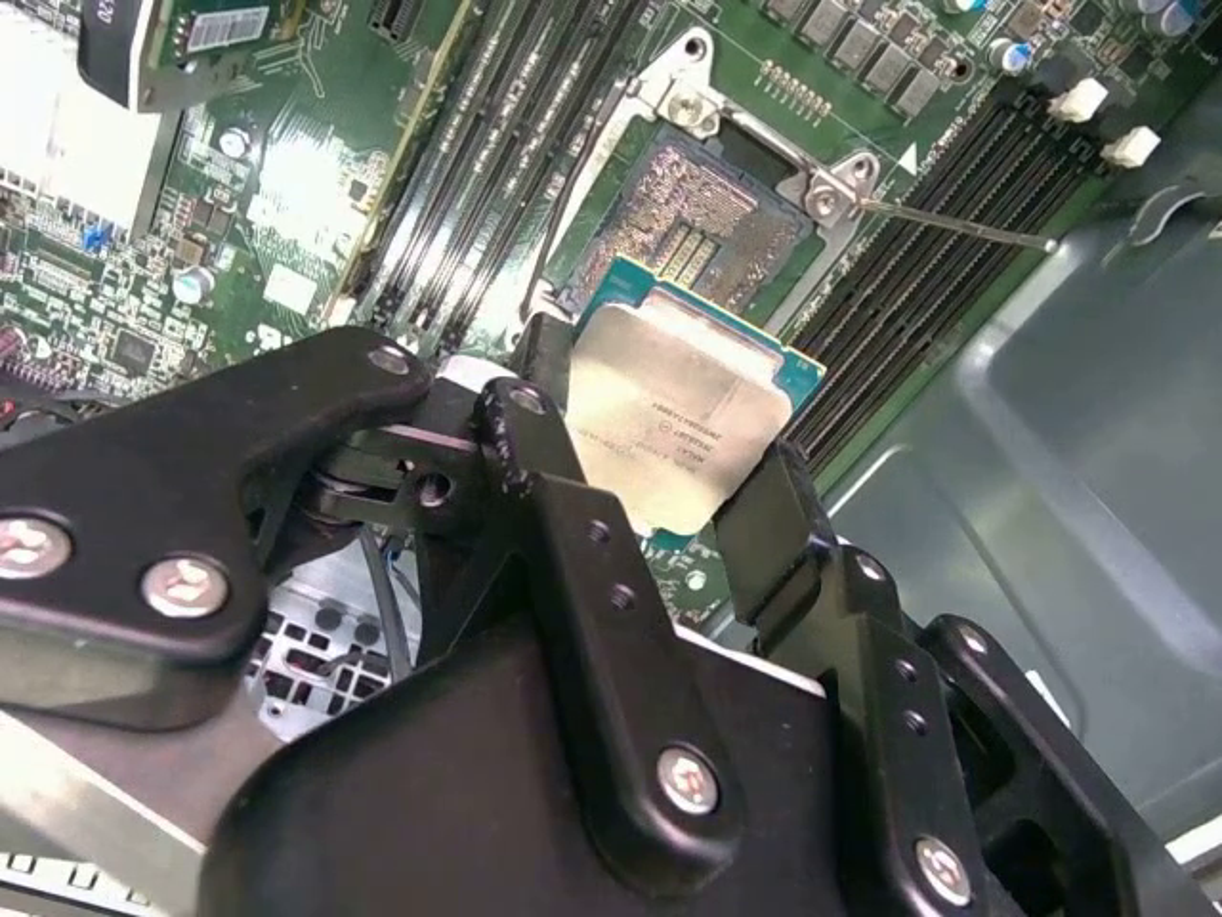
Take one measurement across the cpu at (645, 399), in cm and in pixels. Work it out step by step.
True size ≈ 4.2 cm
Opposite edges: (571, 357), (757, 463)
Size in the image = √((757 − 571)² + (463 − 357)²) = 214 px
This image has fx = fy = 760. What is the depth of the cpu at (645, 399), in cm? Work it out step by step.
Depth = focal length × true size ÷ size in the image = 760 × 4.2 ÷ 214 = 14.9 cm
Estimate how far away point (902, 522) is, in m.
0.23
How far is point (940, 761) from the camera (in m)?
0.08
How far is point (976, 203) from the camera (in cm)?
21.3
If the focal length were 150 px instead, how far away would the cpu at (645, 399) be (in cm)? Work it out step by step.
Depth = focal length × true size ÷ size in the image = 150 × 4.2 ÷ 214 = 2.9 cm
